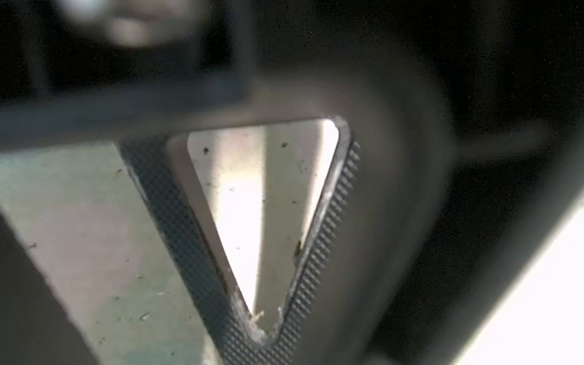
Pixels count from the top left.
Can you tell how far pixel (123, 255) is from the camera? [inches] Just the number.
4.1
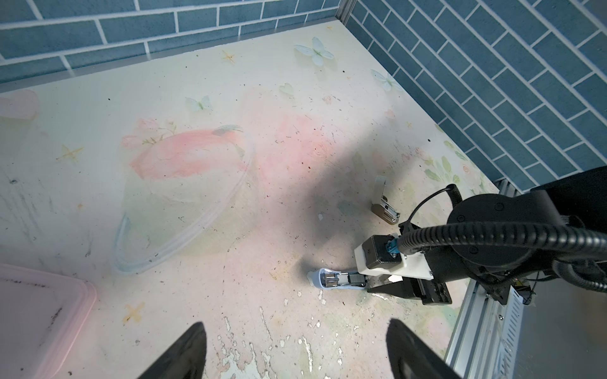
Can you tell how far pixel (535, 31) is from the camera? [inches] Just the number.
19.1
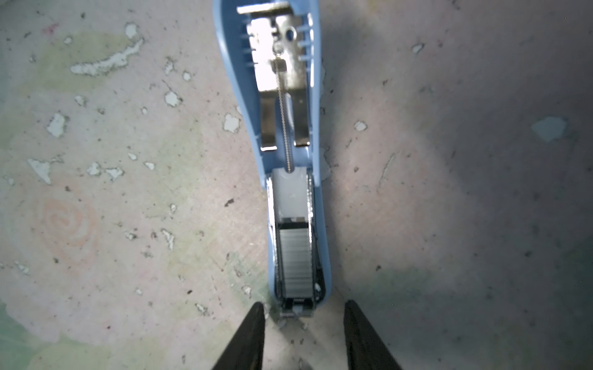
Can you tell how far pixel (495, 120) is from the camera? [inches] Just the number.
3.3
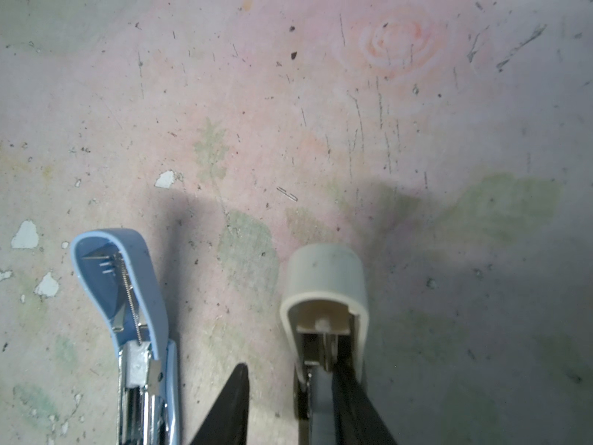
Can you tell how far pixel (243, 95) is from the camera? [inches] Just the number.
5.6
